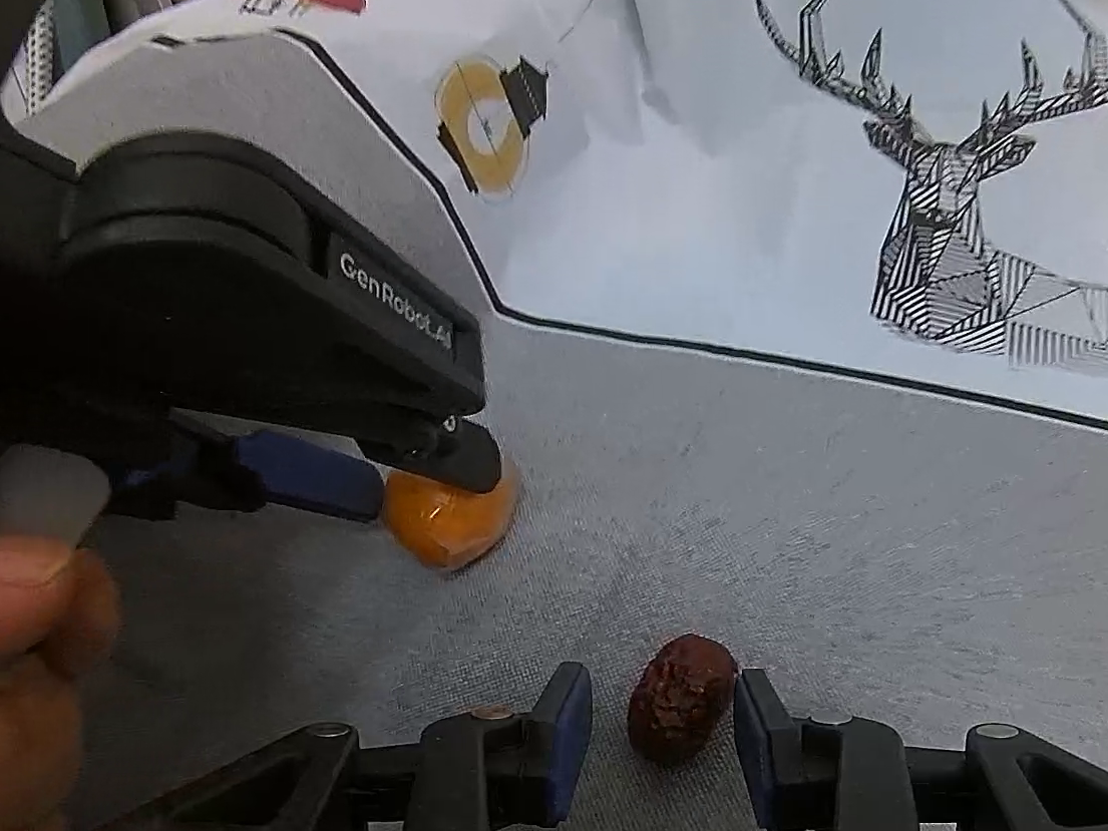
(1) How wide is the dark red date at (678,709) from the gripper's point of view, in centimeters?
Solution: 2.2 cm
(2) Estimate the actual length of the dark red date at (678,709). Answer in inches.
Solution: 1.3 in
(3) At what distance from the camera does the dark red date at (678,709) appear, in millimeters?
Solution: 169 mm
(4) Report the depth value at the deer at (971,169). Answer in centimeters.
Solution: 29.1 cm
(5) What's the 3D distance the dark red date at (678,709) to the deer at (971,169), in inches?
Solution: 10.5 in
